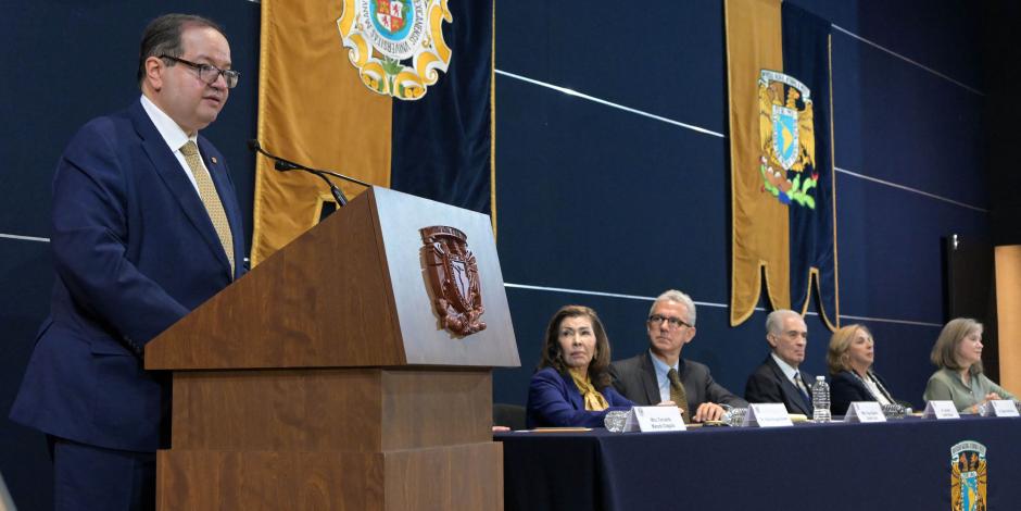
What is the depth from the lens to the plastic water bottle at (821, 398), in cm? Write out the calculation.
Edges: (820, 375), (822, 422)
Real span across the line of sight: about 14.8 cm
Span in the image = sqrt((822 - 820)^2 + (422 - 375)^2) = 47 px
Focal length: about 1140 px
Distance = focal length * real span / span in the image = 1140 * 14.8 / 47 = 359.0 cm
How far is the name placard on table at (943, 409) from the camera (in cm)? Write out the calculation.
Edges: (923, 412), (958, 412)
Real span across the line of sight: about 12.6 cm
Span in the image = 958 - 923 = 35 px
Distance = focal length * real span / span in the image = 1140 * 12.6 / 35 = 410.4 cm
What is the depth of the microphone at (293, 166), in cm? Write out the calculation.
Edges: (250, 140), (369, 187)
Real span across the line of sight: about 24.2 cm
Span in the image = sqrt((369 - 250)^2 + (187 - 140)^2) = 128 px
Distance = focal length * real span / span in the image = 1140 * 24.2 / 128 = 215.5 cm
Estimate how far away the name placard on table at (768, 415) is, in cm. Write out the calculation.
Edges: (743, 424), (793, 424)
Real span across the line of sight: about 13.8 cm
Span in the image = 793 - 743 = 50 px
Distance = focal length * real span / span in the image = 1140 * 13.8 / 50 = 314.6 cm
